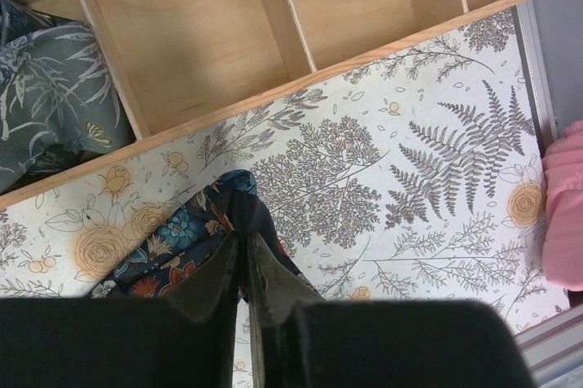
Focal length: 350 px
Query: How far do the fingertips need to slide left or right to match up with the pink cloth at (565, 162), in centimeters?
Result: 27.2 cm right.
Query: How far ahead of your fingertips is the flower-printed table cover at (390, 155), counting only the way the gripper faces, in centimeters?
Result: 12.7 cm.
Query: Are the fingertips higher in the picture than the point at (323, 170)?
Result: No.
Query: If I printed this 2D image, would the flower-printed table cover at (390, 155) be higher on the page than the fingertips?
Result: Yes.
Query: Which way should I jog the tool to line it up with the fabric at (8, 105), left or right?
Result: Left.
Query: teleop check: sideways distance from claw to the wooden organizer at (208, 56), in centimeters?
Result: 2.6 cm left.
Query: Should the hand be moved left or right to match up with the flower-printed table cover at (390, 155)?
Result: Right.
